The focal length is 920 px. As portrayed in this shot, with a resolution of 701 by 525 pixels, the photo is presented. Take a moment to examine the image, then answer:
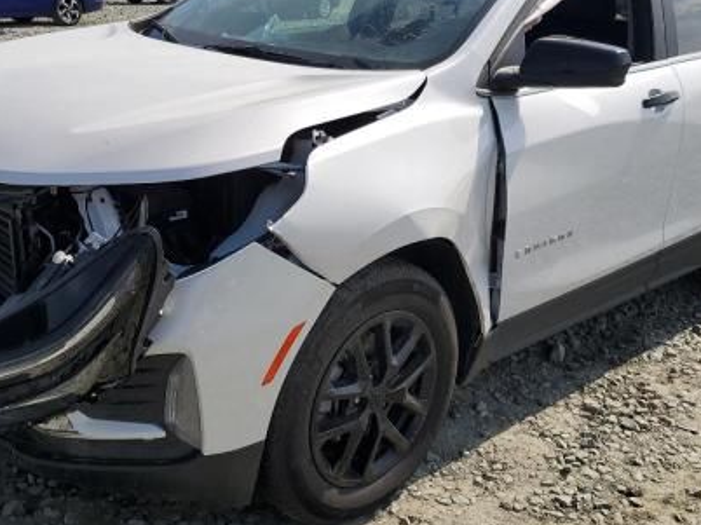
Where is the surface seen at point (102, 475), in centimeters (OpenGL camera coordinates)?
(-64, -54, -238)

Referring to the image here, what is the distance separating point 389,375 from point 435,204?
537mm

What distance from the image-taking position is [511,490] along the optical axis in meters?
3.18

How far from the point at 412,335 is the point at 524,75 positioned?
89 cm

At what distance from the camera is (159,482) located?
2400mm

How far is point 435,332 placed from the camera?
9.48 ft

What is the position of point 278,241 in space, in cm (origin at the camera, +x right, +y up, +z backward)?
(-18, 5, -233)

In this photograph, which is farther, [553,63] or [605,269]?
[605,269]

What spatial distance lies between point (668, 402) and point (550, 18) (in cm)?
166

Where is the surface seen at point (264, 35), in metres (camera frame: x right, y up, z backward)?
(-0.31, 0.82, -3.33)

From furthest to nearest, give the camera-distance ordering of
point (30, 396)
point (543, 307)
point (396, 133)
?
point (543, 307)
point (396, 133)
point (30, 396)

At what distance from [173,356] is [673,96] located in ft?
7.88

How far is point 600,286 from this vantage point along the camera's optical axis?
3595 mm

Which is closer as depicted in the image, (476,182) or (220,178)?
(220,178)

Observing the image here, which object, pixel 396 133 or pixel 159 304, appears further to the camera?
pixel 396 133

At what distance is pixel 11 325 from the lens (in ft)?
7.06

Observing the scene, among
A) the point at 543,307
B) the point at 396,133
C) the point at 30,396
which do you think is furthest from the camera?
the point at 543,307

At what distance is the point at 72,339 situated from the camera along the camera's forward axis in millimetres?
2091

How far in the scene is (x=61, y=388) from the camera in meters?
2.15

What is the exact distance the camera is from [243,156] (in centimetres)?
230

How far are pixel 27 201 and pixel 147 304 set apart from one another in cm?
45

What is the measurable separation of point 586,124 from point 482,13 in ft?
1.85

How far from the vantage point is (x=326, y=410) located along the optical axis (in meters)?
2.71
